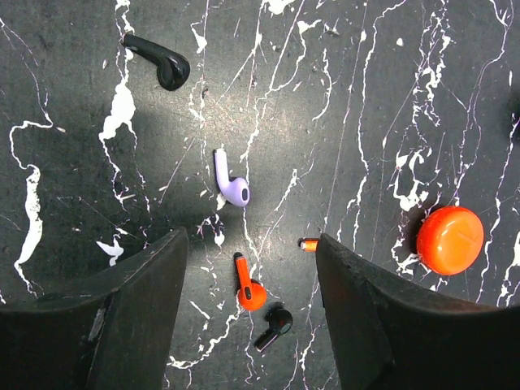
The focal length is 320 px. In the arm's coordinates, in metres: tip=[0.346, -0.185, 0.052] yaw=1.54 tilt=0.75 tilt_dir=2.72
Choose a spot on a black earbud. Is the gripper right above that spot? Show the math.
Black earbud: pixel (172, 65)
Going straight down, the gripper lands at: (230, 219)
Gap right in the picture: about -0.030 m
Gap up in the picture: about 0.079 m
Picture right, in the arm's axes = (cos(yaw), sin(yaw)) = (cos(1.54), sin(1.54)) = (0.031, 1.000)
Picture up, in the arm's axes = (-sin(yaw), cos(yaw)) = (-1.000, 0.031)
Move = gap right * picture right + gap up * picture up = -0.030 * (0.031, 1.000) + 0.079 * (-1.000, 0.031) = (-0.080, -0.028) m
New position = tip + move = (0.346, -0.185) + (-0.080, -0.028) = (0.266, -0.213) m
Distance to move = sqrt((-0.080)^2 + (-0.028)^2) = 0.085 m
Lined up (within 0.02 m)? 0.085 >= 0.02, so no
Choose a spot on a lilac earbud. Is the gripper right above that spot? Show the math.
Lilac earbud: pixel (236, 191)
Going straight down, the gripper lands at: (230, 219)
Gap right in the picture: about -0.001 m
Gap up in the picture: about 0.018 m
Picture right, in the arm's axes = (cos(yaw), sin(yaw)) = (cos(1.54), sin(1.54)) = (0.031, 1.000)
Picture up, in the arm's axes = (-sin(yaw), cos(yaw)) = (-1.000, 0.031)
Move = gap right * picture right + gap up * picture up = -0.001 * (0.031, 1.000) + 0.018 * (-1.000, 0.031) = (-0.018, 0.000) m
New position = tip + move = (0.346, -0.185) + (-0.018, 0.000) = (0.328, -0.185) m
Distance to move = sqrt((-0.018)^2 + 0.000^2) = 0.018 m
Lined up (within 0.02 m)? 0.018 < 0.02, so yes
